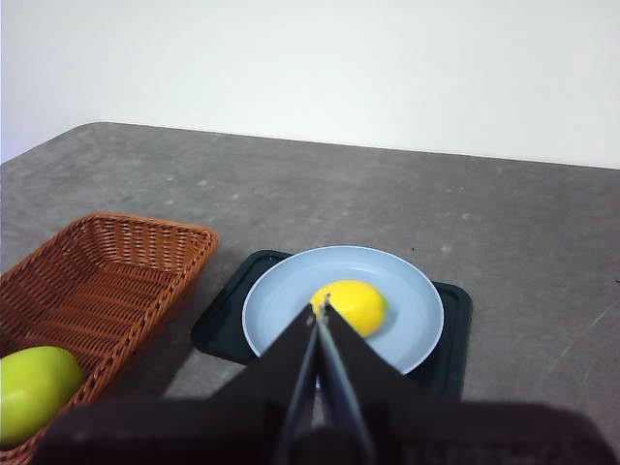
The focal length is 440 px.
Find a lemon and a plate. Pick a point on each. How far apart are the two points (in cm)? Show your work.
Lemon: pixel (360, 304), depth ≈ 40.4 cm
Plate: pixel (410, 331), depth ≈ 43.2 cm
Difference across the image ≈ 6.0 cm
Depth difference = 43.2 - 40.4 = 2.8 cm
Total distance = √(difference across the image² + depth difference²) = √(6.0² + 2.8²) = 6.6 cm
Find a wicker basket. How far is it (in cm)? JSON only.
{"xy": [98, 291], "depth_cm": 50.0}
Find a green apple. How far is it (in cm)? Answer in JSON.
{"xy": [42, 377], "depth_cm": 33.0}
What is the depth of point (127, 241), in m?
0.530
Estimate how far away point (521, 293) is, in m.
0.481
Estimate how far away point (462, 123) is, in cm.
73.1
